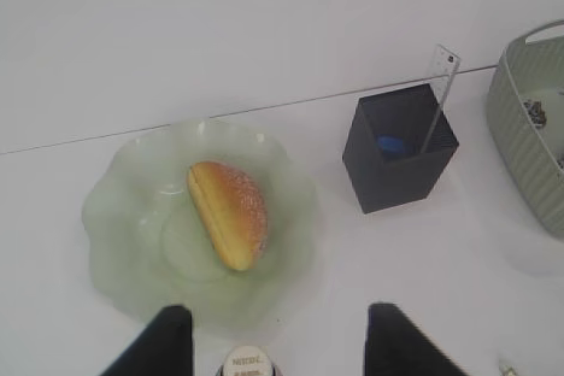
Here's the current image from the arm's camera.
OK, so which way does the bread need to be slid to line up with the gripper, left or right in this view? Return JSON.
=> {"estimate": "right"}
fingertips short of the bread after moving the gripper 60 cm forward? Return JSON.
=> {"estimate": false}
